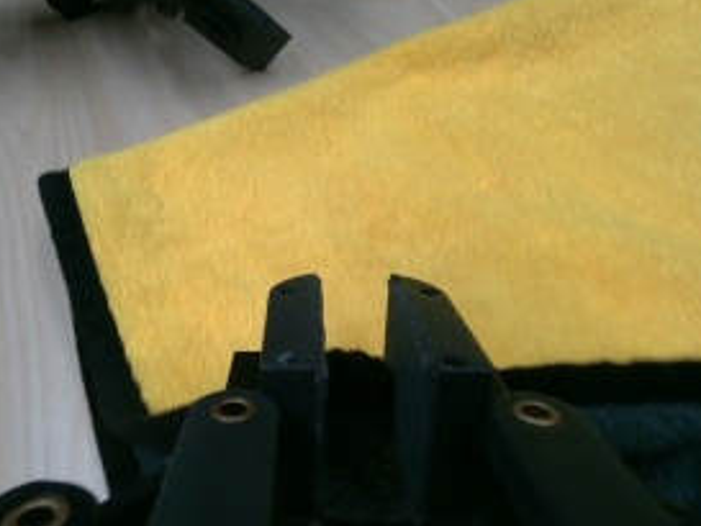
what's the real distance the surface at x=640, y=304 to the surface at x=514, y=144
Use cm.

6.8

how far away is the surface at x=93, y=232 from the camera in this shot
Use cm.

17.9

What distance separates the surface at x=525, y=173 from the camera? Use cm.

18.6

